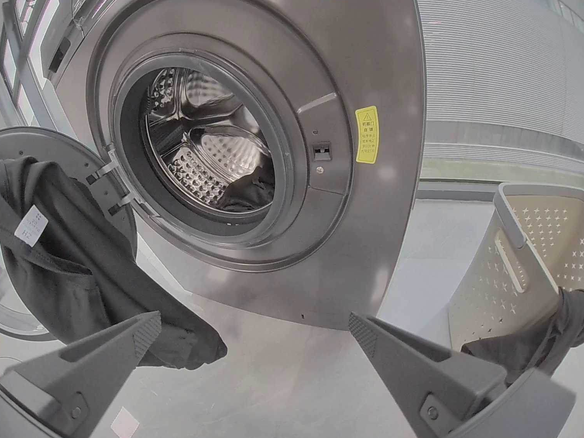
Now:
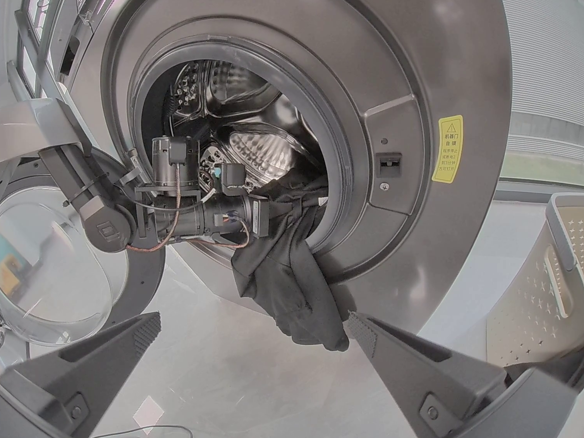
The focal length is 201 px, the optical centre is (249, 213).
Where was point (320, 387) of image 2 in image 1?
[287, 374]
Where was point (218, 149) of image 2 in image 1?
[190, 150]
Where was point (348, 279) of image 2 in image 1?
[301, 259]
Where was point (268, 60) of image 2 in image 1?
[223, 69]
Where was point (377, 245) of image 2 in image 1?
[321, 225]
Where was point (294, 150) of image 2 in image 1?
[262, 153]
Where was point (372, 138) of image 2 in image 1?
[306, 130]
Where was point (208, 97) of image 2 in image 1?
[183, 101]
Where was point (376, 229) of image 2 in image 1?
[318, 209]
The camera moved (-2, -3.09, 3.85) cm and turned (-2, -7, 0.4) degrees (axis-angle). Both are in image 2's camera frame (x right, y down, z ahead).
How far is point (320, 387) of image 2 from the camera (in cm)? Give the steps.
In image 1: (287, 374)
Lens distortion: too large to triangulate
Depth by eye ≈ 35.8 cm
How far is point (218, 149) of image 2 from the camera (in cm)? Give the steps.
In image 1: (190, 150)
Lens distortion: small
Without the rotation = (190, 150) rotated by (2, 7, -0.4) degrees = (215, 144)
Shift in y = 144 - 149 = -5 px, too small to triangulate
Depth by eye ≈ 58.4 cm
